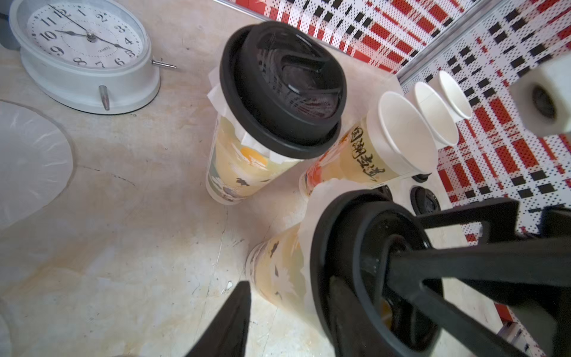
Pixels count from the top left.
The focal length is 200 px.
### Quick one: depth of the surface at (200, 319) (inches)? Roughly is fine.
Approx. 8 inches

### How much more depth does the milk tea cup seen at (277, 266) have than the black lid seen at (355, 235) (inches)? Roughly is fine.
Approx. 2 inches

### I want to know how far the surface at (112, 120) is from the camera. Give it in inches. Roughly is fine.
Approx. 9 inches

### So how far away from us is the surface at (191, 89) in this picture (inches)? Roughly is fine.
Approx. 11 inches

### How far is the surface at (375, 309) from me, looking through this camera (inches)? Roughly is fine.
Approx. 3 inches

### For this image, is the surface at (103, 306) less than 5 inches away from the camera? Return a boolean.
False

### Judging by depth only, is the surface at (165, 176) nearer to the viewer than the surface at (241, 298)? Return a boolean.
False

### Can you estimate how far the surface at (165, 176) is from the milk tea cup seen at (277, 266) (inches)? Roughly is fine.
Approx. 7 inches

